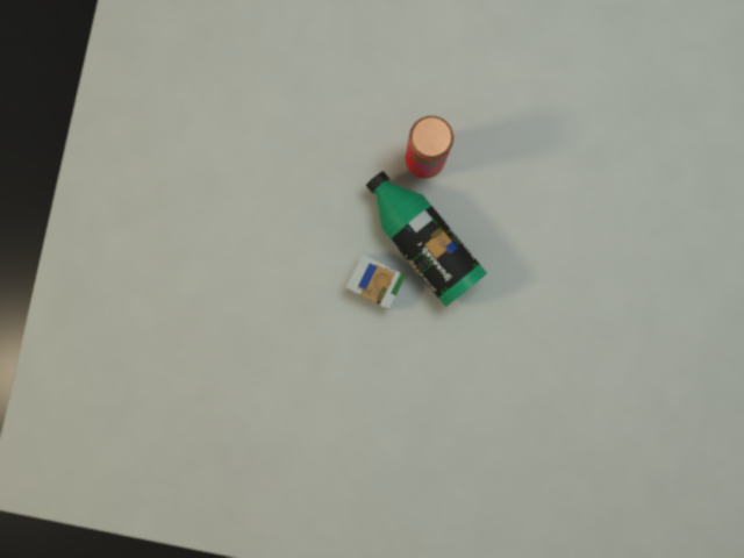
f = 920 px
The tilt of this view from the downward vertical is 4°.
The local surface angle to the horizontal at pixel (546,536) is 0°.
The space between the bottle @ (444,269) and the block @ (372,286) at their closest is 1.3cm.
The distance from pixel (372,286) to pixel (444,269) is 9.8cm.
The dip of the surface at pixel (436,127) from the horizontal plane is 1°.
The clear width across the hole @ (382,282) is 2.4cm.
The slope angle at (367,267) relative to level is 0°.
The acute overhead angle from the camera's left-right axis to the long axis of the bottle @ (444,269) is 51°.
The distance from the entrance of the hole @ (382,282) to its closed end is 0.7cm.
